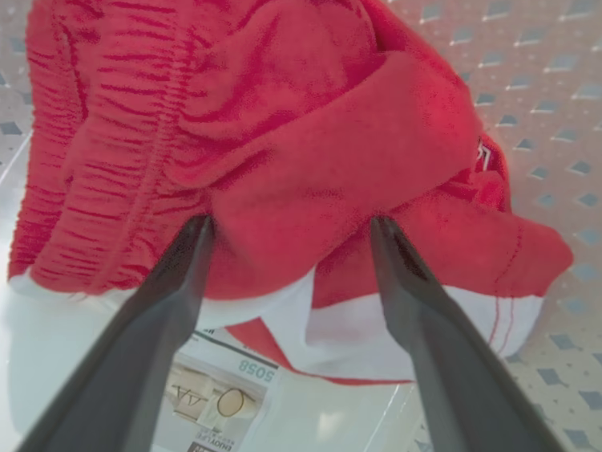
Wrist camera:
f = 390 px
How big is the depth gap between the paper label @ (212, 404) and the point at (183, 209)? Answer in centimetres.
6.6 centimetres
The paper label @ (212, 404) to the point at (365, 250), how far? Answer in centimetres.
10.4 centimetres
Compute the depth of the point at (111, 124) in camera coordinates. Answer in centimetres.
9.1 centimetres
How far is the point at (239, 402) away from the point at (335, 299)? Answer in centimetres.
8.2 centimetres
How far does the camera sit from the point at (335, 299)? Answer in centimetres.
12.4 centimetres
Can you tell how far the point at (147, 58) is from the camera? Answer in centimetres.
8.7 centimetres
